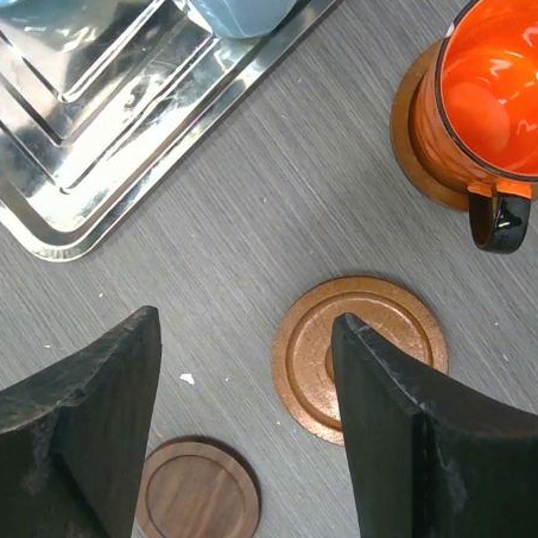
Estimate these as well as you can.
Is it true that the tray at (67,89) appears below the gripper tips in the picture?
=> no
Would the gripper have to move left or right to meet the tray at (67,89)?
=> left
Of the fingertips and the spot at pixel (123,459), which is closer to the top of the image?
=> the fingertips
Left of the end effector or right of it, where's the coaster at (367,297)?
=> right
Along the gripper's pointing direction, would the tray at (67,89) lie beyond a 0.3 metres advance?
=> no
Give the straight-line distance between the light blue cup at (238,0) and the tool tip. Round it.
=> 0.17 metres
